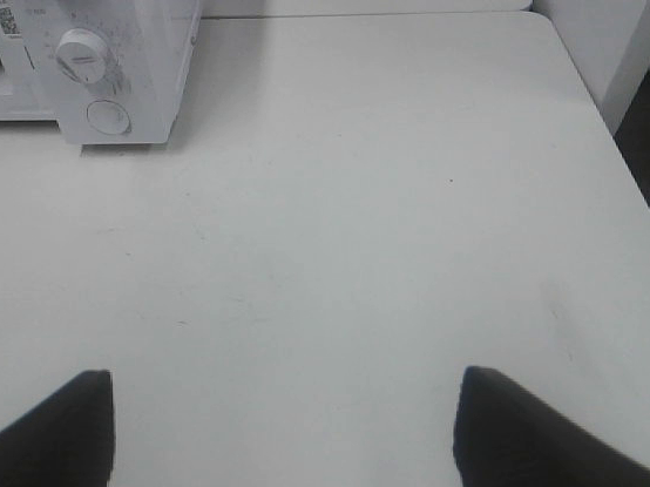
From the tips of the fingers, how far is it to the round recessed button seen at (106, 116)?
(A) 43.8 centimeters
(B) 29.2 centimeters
A
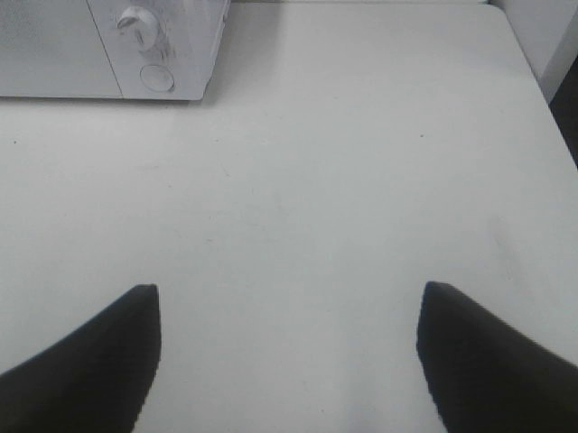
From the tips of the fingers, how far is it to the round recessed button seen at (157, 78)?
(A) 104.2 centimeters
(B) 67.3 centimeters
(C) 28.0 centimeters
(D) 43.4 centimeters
D
